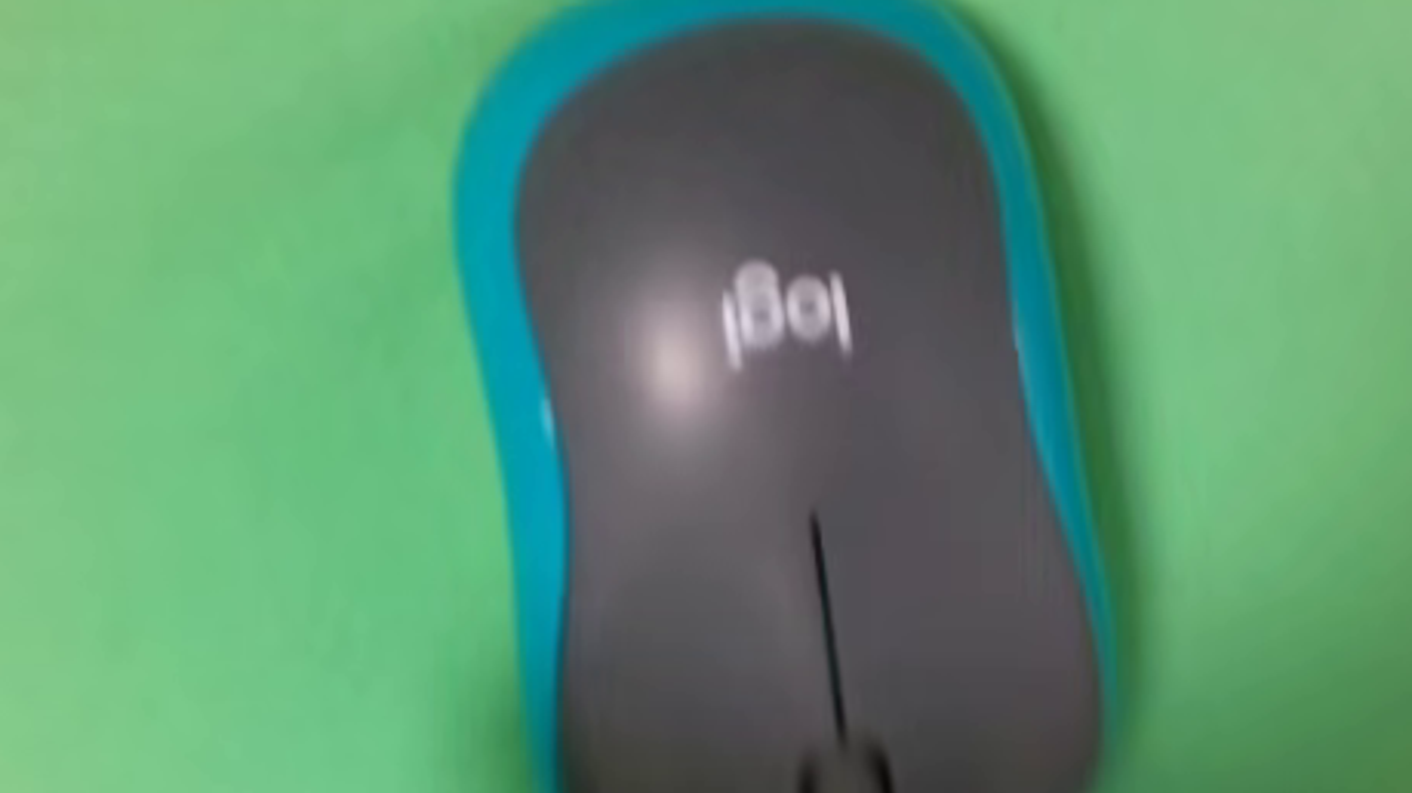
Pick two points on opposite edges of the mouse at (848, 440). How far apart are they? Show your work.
Actual size ≈ 5.3 cm
Endpoints: (503, 490), (1075, 408)
Size in the image = sqrt((1075 - 503)^2 + (490 - 408)^2) = 578 px
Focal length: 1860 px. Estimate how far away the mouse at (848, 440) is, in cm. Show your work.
Distance = focal length * actual size / size in the image = 1860 * 5.3 / 578 = 17.1 cm
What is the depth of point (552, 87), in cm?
17.2
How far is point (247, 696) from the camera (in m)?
0.197
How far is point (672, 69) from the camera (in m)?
0.168
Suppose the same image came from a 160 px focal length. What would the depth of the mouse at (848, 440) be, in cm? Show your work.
Distance = focal length * actual size / size in the image = 160 * 5.3 / 578 = 1.5 cm
